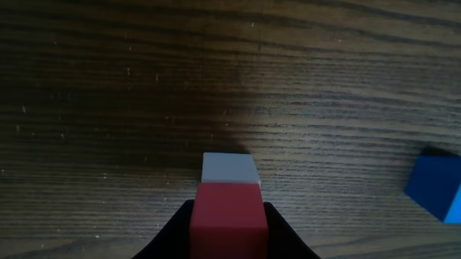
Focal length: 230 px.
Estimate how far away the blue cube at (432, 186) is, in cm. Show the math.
True size ≈ 3.1 cm
Endpoints: (432, 155), (432, 214)
Size in the image = 214 - 155 = 59 px
Distance = focal length × true size / size in the image = 230 × 3.1 / 59 = 12.1 cm
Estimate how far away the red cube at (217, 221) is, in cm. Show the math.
True size ≈ 2.4 cm
Endpoints: (191, 221), (266, 221)
Size in the image = 266 - 191 = 75 px
Distance = focal length × true size / size in the image = 230 × 2.4 / 75 = 7.4 cm
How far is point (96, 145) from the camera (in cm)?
11.8
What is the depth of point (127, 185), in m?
0.13
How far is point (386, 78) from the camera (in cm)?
11.5
